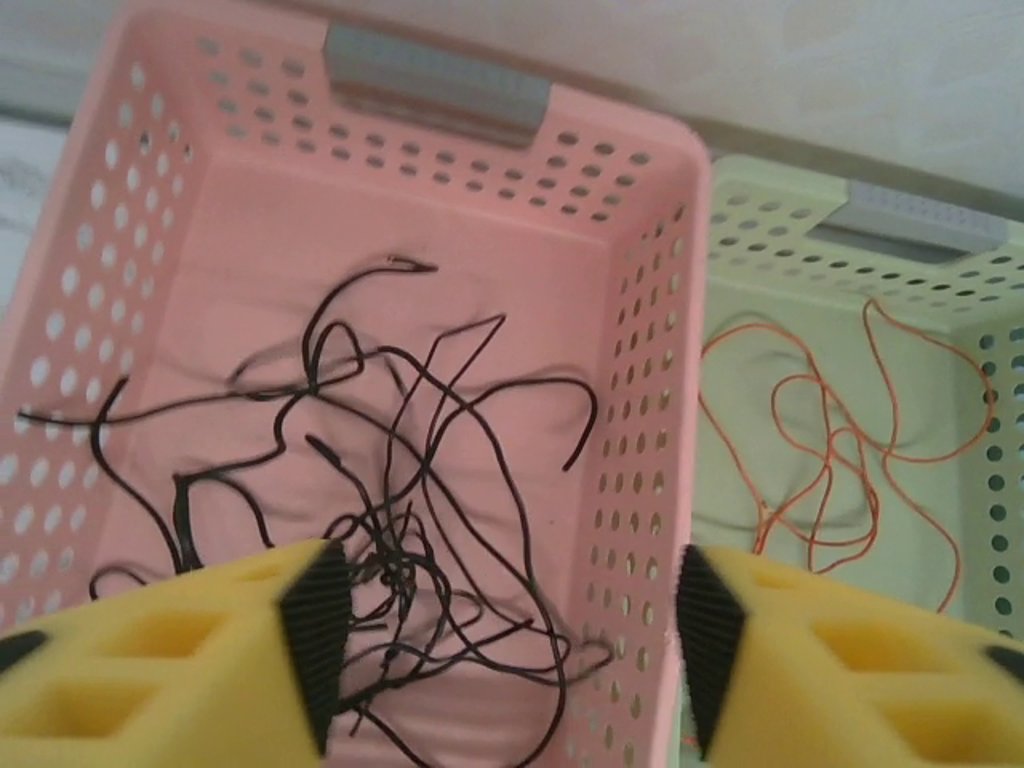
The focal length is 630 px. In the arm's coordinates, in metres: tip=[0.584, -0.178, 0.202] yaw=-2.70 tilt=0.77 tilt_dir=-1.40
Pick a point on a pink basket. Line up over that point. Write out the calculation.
Pink basket: pixel (434, 84)
Where the gripper would land: (414, 543)
Error right in the image ≈ -0.008 m (measured parallel to the ground, though from here the point appears right of the landing spot)
Error up in the image ≈ 0.162 m
Image right, in the arm's axes = (cos(yaw), sin(yaw)) = (cos(-2.70), sin(-2.70)) = (-0.904, -0.427)
Image up, in the arm's axes = (-sin(yaw), cos(yaw)) = (0.427, -0.904)
Move = error right × image right + error up × image up = -0.008 × (-0.904, -0.427) + 0.162 × (0.427, -0.904) = (0.076, -0.143) m
Goal = tip + move = (0.584, -0.178) + (0.076, -0.143) = (0.660, -0.321) m
Length of the move = √(0.076² + (-0.143)²) = 0.162 m
Lined up already (within 0.02 m)? 0.162 ≥ 0.02, so no
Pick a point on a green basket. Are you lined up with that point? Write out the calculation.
Green basket: pixel (928, 216)
Where the gripper would land: (414, 543)
Error right in the image ≈ 0.200 m
Error up in the image ≈ 0.135 m
Image right, in the arm's axes = (cos(yaw), sin(yaw)) = (cos(-2.70), sin(-2.70)) = (-0.904, -0.427)
Image up, in the arm's axes = (-sin(yaw), cos(yaw)) = (0.427, -0.904)
Move = error right × image right + error up × image up = 0.200 × (-0.904, -0.427) + 0.135 × (0.427, -0.904) = (-0.123, -0.207) m
Goal = tip + move = (0.584, -0.178) + (-0.123, -0.207) = (0.461, -0.385) m
Length of the move = √((-0.123)² + (-0.207)²) = 0.241 m
Lined up (within 0.02 m)? 0.241 ≥ 0.02, so no
